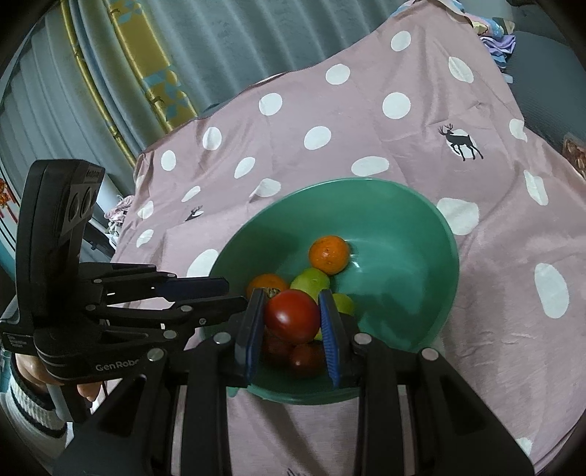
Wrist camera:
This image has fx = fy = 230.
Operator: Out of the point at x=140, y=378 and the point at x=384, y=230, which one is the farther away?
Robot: The point at x=384, y=230, it's more distant.
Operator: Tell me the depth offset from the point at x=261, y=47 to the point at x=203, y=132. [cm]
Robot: Something like -11.6 cm.
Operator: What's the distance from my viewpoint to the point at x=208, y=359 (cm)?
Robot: Roughly 6.5 cm.
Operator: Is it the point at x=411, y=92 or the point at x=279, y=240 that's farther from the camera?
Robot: Probably the point at x=411, y=92.
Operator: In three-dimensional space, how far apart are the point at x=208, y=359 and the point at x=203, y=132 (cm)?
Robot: Roughly 67.6 cm.
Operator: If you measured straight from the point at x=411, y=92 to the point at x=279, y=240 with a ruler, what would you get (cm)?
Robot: ~42.6 cm
